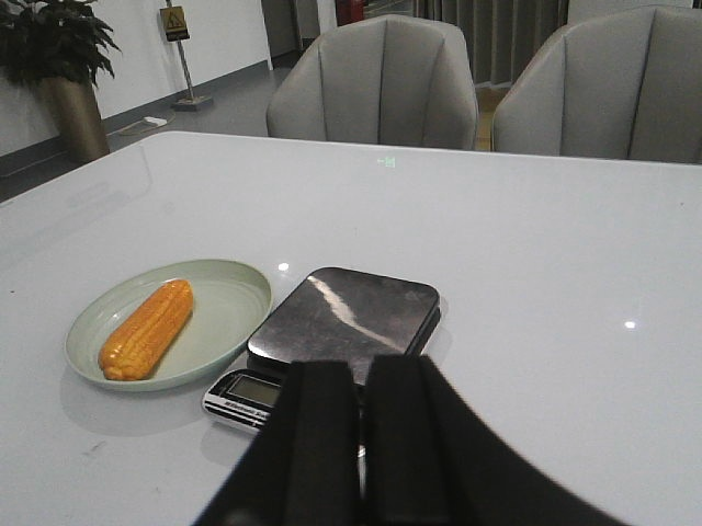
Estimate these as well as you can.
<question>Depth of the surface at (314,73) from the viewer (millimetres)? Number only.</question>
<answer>1224</answer>
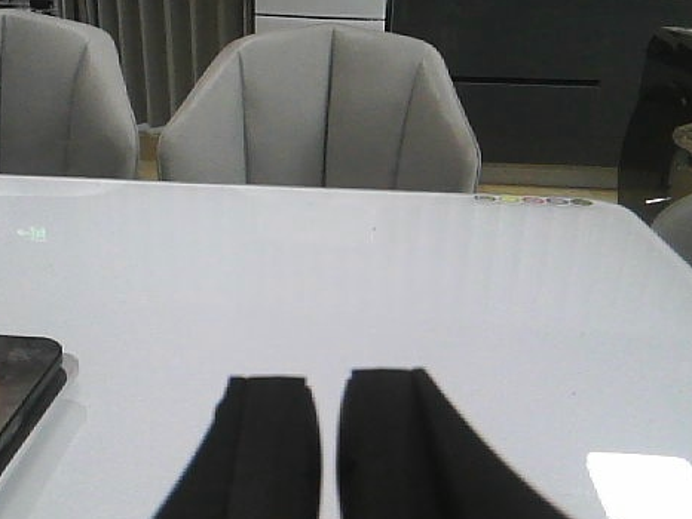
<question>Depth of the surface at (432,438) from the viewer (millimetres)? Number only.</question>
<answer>97</answer>
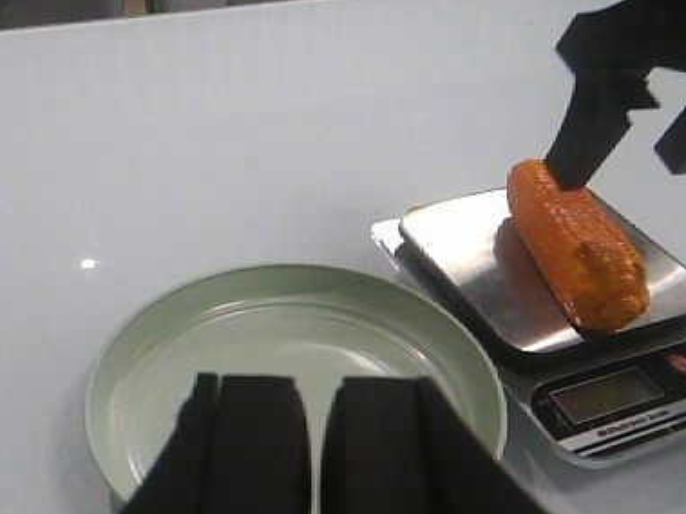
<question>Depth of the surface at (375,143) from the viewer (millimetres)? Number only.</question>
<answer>687</answer>
